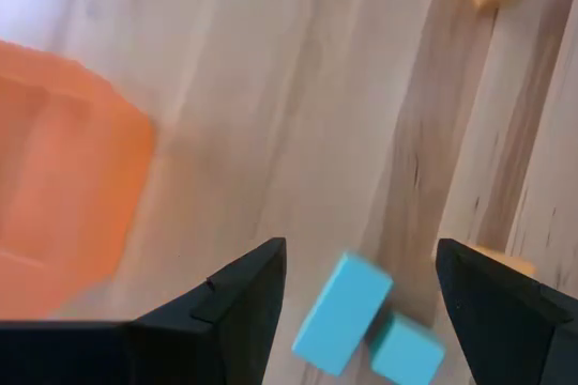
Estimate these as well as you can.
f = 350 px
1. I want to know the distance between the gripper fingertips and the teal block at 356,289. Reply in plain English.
Distance from the fingertips to the teal block at 356,289: 82 millimetres.
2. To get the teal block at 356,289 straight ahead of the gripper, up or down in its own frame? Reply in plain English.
Move the gripper down.
